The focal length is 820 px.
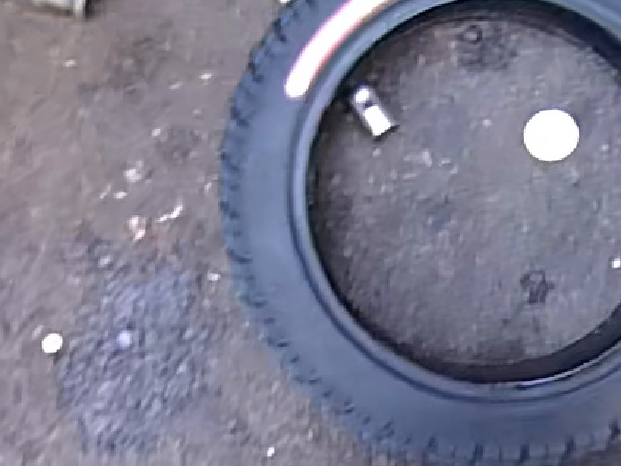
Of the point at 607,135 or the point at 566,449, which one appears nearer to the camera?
the point at 566,449

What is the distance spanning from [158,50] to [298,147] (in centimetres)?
15.0

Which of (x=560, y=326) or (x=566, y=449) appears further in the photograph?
(x=560, y=326)

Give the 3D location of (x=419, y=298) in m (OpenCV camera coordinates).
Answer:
(0.079, 0.047, 0.596)

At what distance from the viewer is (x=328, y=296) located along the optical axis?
538 millimetres

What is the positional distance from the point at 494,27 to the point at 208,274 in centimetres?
27.6

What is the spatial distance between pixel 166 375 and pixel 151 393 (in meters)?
0.017

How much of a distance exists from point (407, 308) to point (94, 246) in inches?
9.13

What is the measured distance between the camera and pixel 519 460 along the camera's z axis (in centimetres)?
53.1

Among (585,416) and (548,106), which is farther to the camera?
(548,106)

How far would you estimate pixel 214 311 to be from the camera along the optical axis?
23.95 inches

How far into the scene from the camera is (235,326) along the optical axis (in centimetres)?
60.8

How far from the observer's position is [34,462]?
2.011ft

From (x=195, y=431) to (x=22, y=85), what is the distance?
28.3 cm

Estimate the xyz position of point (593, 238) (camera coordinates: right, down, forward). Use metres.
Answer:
(0.206, 0.004, 0.589)

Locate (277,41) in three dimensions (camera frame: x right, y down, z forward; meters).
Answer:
(-0.021, -0.124, 0.532)

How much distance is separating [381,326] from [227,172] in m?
0.162

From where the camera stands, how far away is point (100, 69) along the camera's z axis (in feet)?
2.001

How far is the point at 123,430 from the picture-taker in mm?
612

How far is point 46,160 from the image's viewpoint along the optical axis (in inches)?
24.16

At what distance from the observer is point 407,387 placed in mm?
535
